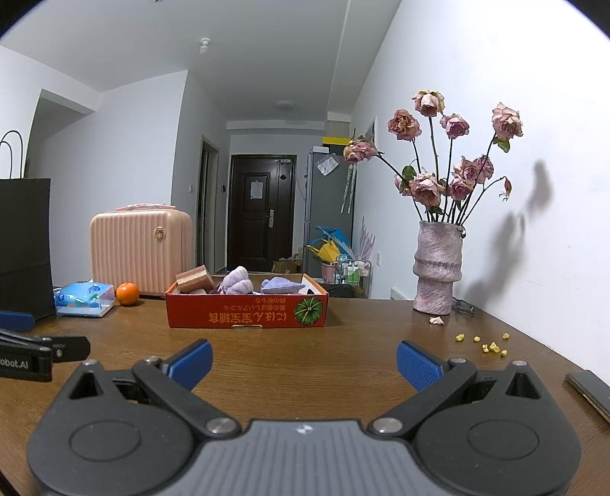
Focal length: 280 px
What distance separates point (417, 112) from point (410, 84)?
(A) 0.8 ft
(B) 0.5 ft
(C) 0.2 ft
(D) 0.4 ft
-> A
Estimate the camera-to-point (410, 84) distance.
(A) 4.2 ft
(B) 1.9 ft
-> A
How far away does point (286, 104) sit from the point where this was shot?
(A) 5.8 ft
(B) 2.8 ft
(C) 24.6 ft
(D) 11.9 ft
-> D
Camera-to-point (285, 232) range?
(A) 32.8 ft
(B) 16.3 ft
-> B
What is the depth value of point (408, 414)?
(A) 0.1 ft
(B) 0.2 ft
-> B
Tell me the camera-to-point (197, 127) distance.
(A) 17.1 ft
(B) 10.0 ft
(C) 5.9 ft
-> B
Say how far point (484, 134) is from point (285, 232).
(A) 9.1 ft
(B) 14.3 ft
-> B
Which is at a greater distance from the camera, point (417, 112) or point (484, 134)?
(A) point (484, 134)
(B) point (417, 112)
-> B
